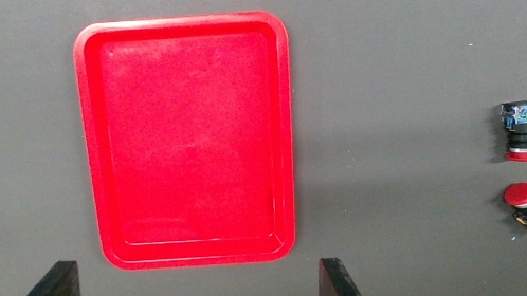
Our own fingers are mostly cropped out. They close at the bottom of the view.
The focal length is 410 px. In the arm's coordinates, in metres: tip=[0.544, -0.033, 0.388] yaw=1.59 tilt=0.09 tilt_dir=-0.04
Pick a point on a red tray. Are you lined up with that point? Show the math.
Red tray: pixel (186, 95)
Where the gripper would land: (220, 127)
Gap right in the image ≈ -0.043 m
Gap up in the image ≈ 0.043 m
Image right, in the arm's axes = (cos(yaw), sin(yaw)) = (cos(1.59), sin(1.59)) = (-0.019, 1.000)
Image up, in the arm's axes = (-sin(yaw), cos(yaw)) = (-1.000, -0.019)
Move = gap right · image right + gap up · image up = -0.043 · (-0.019, 1.000) + 0.043 · (-1.000, -0.019) = (-0.042, -0.044) m
Goal = tip + move = (0.544, -0.033) + (-0.042, -0.044) = (0.502, -0.077) m
Distance to move = √((-0.042)² + (-0.044)²) = 0.061 m
Lined up (within 0.02 m)? 0.061 ≥ 0.02, so no
